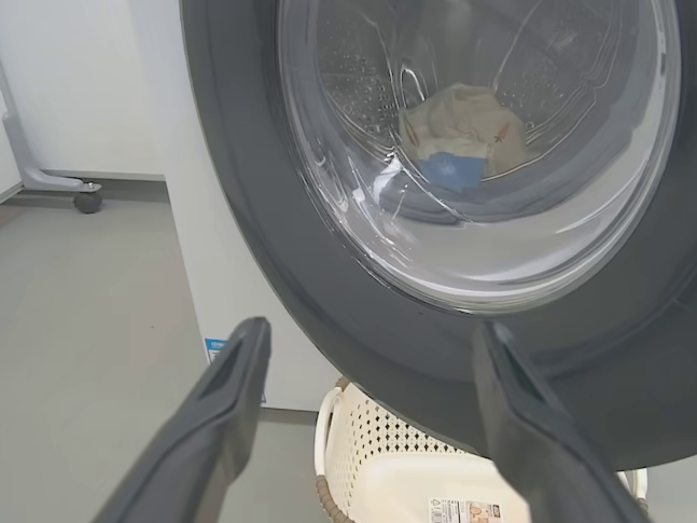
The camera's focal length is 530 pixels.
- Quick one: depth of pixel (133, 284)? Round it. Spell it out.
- ninety-eight centimetres
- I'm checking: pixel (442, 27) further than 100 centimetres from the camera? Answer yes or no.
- no
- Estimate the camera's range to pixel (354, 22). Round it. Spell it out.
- forty-five centimetres
